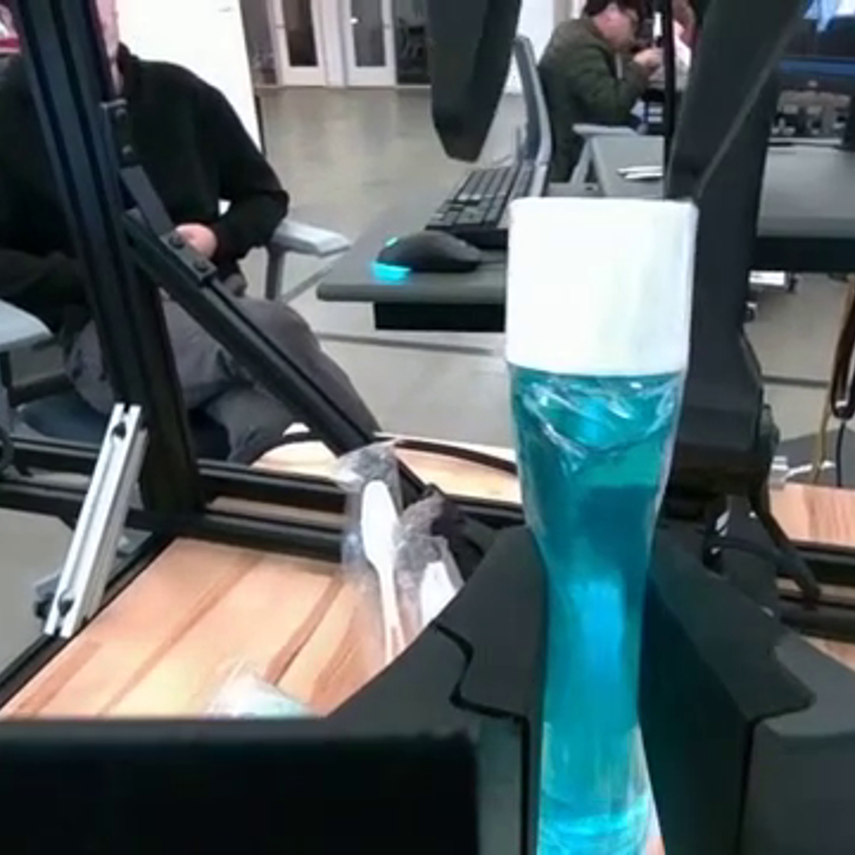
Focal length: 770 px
(1) To get the white cap at 602,281 centred in the shot as soon as possible, should the camera turn left or right?
Solution: right
(2) If air were blown at the teal toothpaste tube from the photo's middle outward, which way would the teal toothpaste tube be pushed, right or left?
Solution: right
(3) To push the white cap at 602,281 off the farther of the photo's left and right edges, which side of it do I poke, right or left?
Solution: right
(4) If the image centre were the origin and the x-axis pointed right, would the teal toothpaste tube's x value be positive or negative?
Solution: positive
